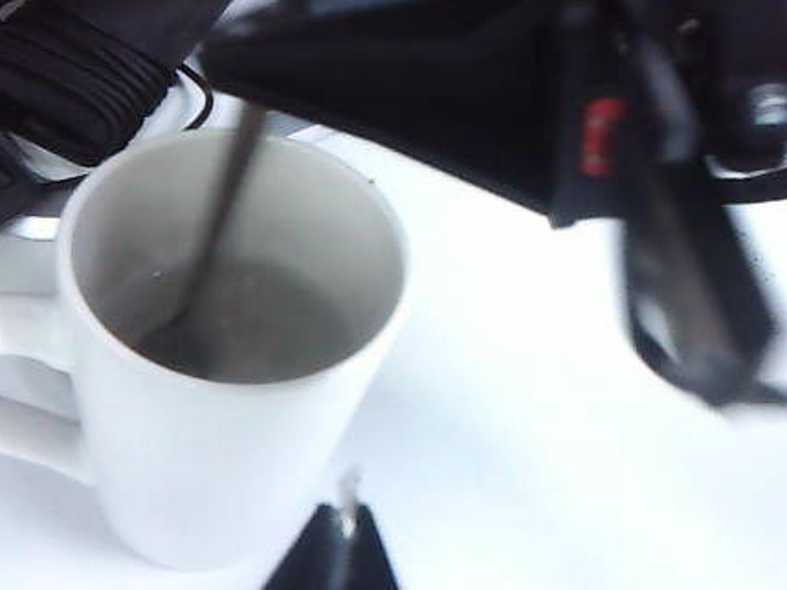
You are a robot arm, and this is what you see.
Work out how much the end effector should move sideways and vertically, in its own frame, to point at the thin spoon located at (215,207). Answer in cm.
5.0 cm left; 3.3 cm down.

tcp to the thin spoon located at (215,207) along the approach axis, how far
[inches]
About 5.2 in.

